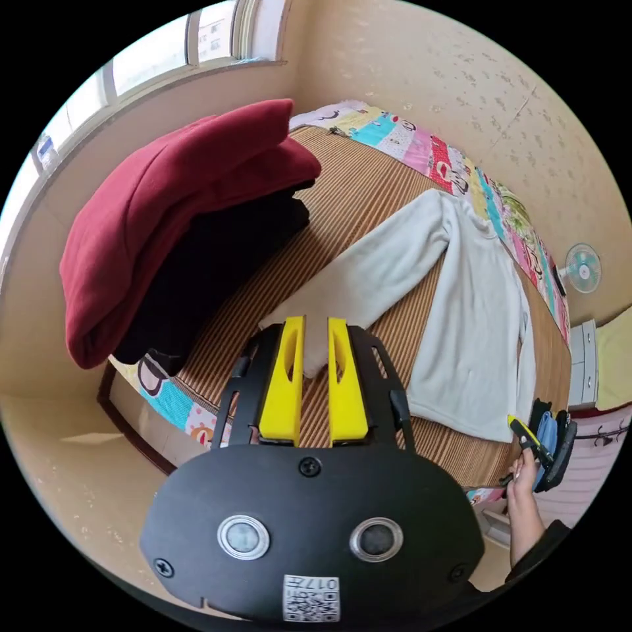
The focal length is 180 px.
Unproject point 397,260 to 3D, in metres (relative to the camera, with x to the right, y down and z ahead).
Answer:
(0.153, -0.120, 0.328)

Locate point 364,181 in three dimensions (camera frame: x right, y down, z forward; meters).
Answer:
(0.119, -0.368, 0.392)

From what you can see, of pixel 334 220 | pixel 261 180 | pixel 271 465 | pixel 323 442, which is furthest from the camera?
pixel 334 220

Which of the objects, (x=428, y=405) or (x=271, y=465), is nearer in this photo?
(x=271, y=465)

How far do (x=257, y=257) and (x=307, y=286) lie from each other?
0.090m

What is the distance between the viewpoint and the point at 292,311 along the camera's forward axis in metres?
0.270

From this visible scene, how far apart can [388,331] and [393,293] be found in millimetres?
67

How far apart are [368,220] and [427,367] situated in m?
0.319

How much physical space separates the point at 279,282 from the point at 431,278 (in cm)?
30.8

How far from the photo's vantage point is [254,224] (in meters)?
0.232

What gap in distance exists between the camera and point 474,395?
0.947ft

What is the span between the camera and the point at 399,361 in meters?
0.290

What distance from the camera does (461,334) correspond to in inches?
12.47

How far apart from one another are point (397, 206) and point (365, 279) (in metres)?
0.263

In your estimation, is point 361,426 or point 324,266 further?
point 324,266

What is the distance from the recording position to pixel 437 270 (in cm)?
35.2

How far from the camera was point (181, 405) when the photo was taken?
226 mm

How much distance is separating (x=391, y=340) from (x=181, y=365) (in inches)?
13.06

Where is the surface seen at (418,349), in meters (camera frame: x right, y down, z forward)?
(0.176, 0.048, 0.297)

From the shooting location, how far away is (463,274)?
1.178 ft

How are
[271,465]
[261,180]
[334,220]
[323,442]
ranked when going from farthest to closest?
[334,220] > [323,442] > [261,180] > [271,465]

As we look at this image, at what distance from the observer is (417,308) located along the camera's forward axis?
1.048 ft
